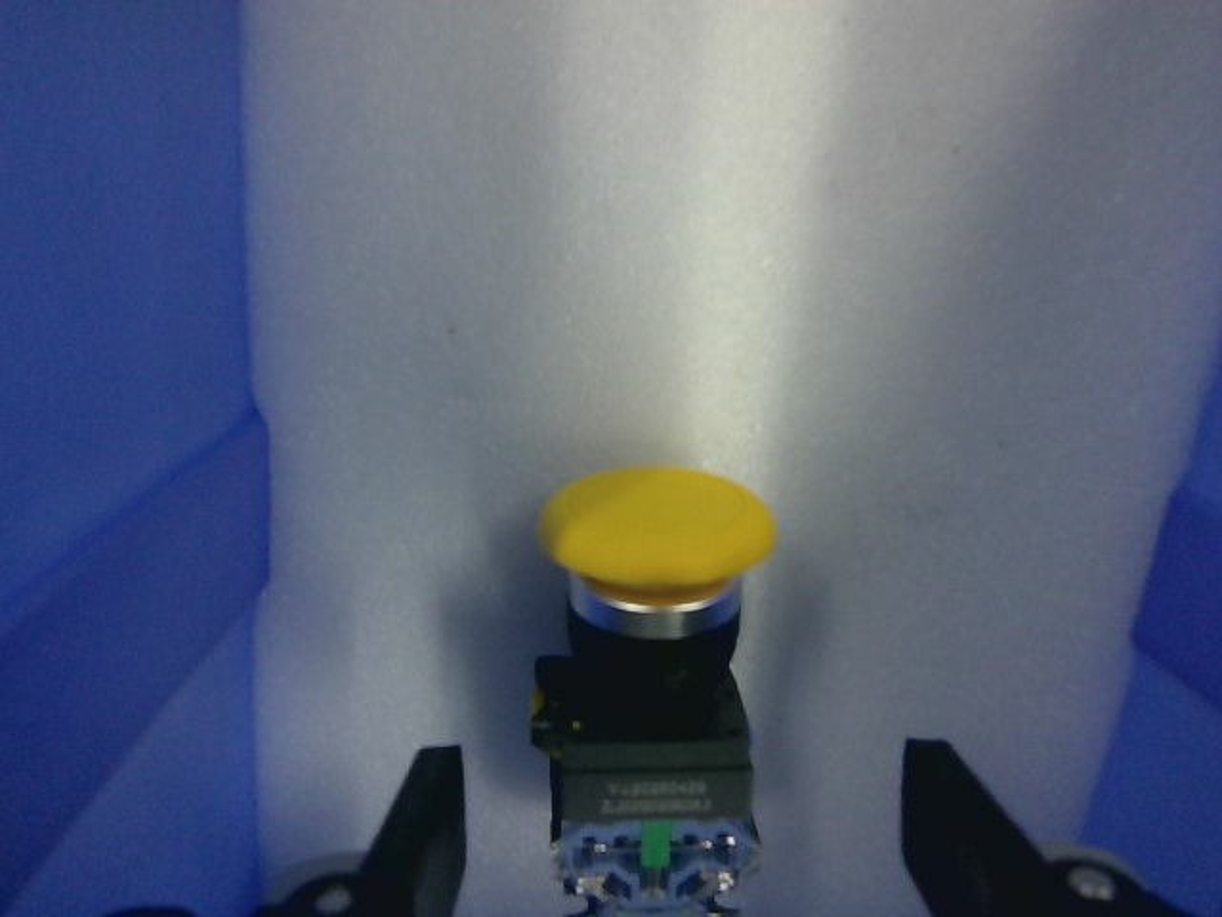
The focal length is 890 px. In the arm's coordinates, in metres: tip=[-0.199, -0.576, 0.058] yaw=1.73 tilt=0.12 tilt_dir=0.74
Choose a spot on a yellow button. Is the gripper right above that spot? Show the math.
Yellow button: at (673, 533)
Spot straight below the gripper: (680, 778)
Error right in the picture: about 0.001 m
Error up in the picture: about 0.043 m
Picture right, in the arm's axes = (cos(yaw), sin(yaw)) = (cos(1.73), sin(1.73)) = (-0.159, 0.987)
Picture up, in the arm's axes = (-sin(yaw), cos(yaw)) = (-0.987, -0.159)
Move = error right * picture right + error up * picture up = 0.001 * (-0.159, 0.987) + 0.043 * (-0.987, -0.159) = (-0.043, -0.006) m
Goal = tip + move = (-0.199, -0.576) + (-0.043, -0.006) = (-0.242, -0.582) m
Length of the move = sqrt((-0.043)^2 + (-0.006)^2) = 0.043 m
Lined up (within 0.02 m)? 0.043 >= 0.02, so no
